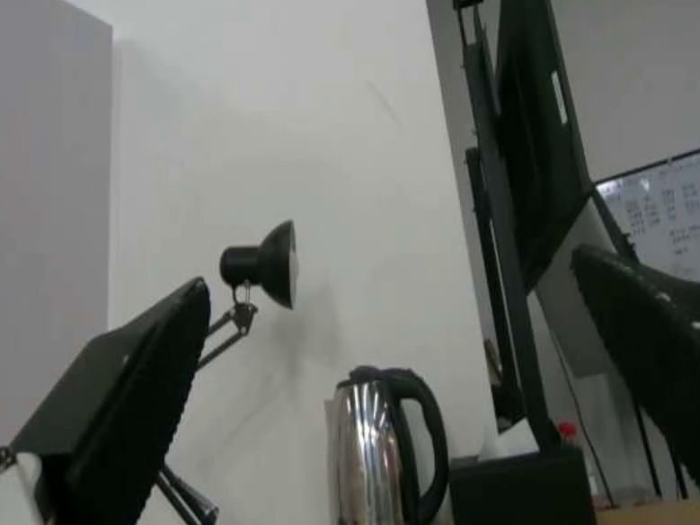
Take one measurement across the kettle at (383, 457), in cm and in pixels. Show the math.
Actual span ≈ 20.1 cm
Edges: (328, 460), (447, 454)
Span in the image = √((447 - 328)² + (460 - 454)²) = 119 px
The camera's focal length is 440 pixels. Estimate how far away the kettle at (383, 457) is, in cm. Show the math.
Depth = focal length · actual span / span in the image = 440 · 20.1 / 119 = 74.3 cm
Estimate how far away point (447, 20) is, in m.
2.855
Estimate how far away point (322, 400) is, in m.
0.910
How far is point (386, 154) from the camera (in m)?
0.927
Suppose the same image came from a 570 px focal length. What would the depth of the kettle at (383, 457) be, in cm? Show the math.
Depth = focal length · actual span / span in the image = 570 · 20.1 / 119 = 96.3 cm
